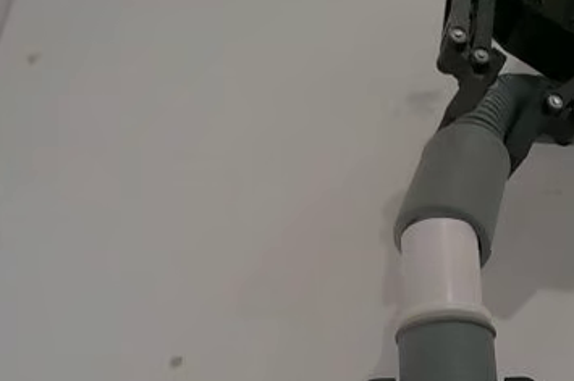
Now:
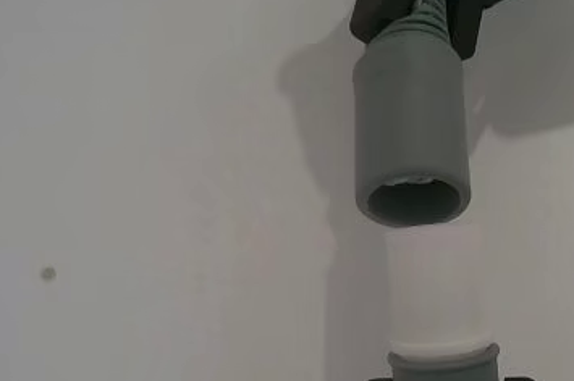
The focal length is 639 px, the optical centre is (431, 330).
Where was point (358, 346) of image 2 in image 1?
out of view
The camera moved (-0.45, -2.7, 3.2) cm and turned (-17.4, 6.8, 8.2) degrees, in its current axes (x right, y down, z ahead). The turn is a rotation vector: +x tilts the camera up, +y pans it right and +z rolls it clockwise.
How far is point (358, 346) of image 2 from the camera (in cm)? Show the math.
Match in image 1: out of view, so can't triangulate
Depth by eye ≈ 22.3 cm
